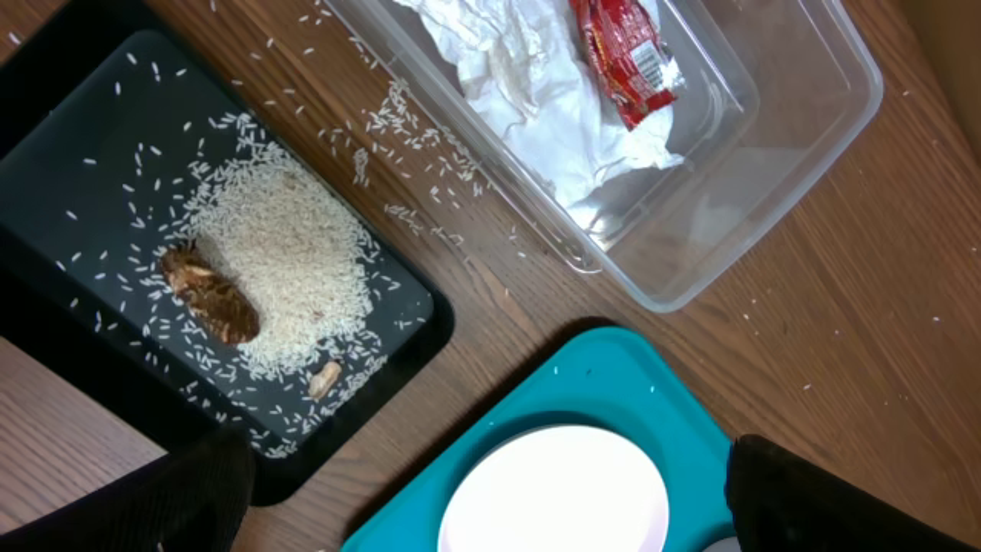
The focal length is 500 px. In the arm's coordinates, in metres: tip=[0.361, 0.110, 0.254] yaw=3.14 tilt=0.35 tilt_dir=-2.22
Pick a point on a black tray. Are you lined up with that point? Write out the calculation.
Black tray: pixel (72, 123)
Going straight down, the gripper lands at: (412, 262)
Gap right in the picture ≈ -0.193 m
Gap up in the picture ≈ 0.086 m
Picture right, in the arm's axes = (cos(yaw), sin(yaw)) = (cos(3.14), sin(3.14)) = (-1.000, 0.002)
Picture up, in the arm's axes = (-sin(yaw), cos(yaw)) = (-0.002, -1.000)
Move = gap right × picture right + gap up × picture up = -0.193 × (-1.000, 0.002) + 0.086 × (-0.002, -1.000) = (0.193, -0.086) m
New position = tip + move = (0.361, 0.110) + (0.193, -0.086) = (0.554, 0.024) m
Distance to move = √(0.193² + (-0.086)²) = 0.211 m
Lined up (within 0.02 m)? 0.211 ≥ 0.02, so no
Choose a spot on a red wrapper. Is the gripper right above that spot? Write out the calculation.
Red wrapper: pixel (632, 60)
Going straight down, the gripper lands at: (412, 262)
Gap right in the picture ≈ 0.142 m
Gap up in the picture ≈ 0.132 m
Picture right, in the arm's axes = (cos(yaw), sin(yaw)) = (cos(3.14), sin(3.14)) = (-1.000, 0.002)
Picture up, in the arm's axes = (-sin(yaw), cos(yaw)) = (-0.002, -1.000)
Move = gap right × picture right + gap up × picture up = 0.142 × (-1.000, 0.002) + 0.132 × (-0.002, -1.000) = (-0.142, -0.132) m
New position = tip + move = (0.361, 0.110) + (-0.142, -0.132) = (0.219, -0.022) m
Distance to move = √((-0.142)² + (-0.132)²) = 0.194 m
Lined up (within 0.02 m)? 0.194 ≥ 0.02, so no
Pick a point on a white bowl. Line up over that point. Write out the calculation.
White bowl: pixel (563, 492)
Going straight down, the gripper lands at: (412, 262)
Gap right in the picture ≈ 0.114 m
Gap up in the picture ≈ -0.189 m
Picture right, in the arm's axes = (cos(yaw), sin(yaw)) = (cos(3.14), sin(3.14)) = (-1.000, 0.002)
Picture up, in the arm's axes = (-sin(yaw), cos(yaw)) = (-0.002, -1.000)
Move = gap right × picture right + gap up × picture up = 0.114 × (-1.000, 0.002) + (-0.189) × (-0.002, -1.000) = (-0.114, 0.189) m
New position = tip + move = (0.361, 0.110) + (-0.114, 0.189) = (0.247, 0.299) m
Distance to move = √((-0.114)² + 0.189²) = 0.221 m
Lined up before moving (within 0.02 m)? 0.221 ≥ 0.02, so no
